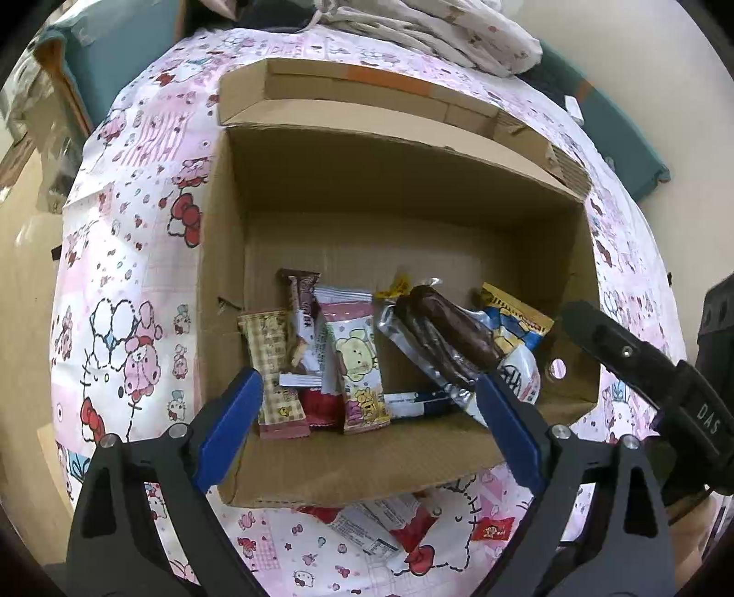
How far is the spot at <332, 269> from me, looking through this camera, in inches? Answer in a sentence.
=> From the lens, the spot at <332, 269> is about 8.7 in away.
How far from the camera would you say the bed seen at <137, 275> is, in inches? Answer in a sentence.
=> The bed seen at <137, 275> appears at a camera distance of 7.5 in.
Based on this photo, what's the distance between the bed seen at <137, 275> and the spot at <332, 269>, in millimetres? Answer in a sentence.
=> The vector from the bed seen at <137, 275> to the spot at <332, 269> has a length of 181 mm.
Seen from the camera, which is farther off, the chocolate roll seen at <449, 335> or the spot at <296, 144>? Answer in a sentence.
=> Of the chocolate roll seen at <449, 335> and the spot at <296, 144>, the more distant from the viewpoint is the chocolate roll seen at <449, 335>.
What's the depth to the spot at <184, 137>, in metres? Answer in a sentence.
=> From the viewpoint of this photo, the spot at <184, 137> is 0.254 m away.
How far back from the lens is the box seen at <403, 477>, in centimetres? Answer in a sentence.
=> The depth of the box seen at <403, 477> is 12.9 cm.
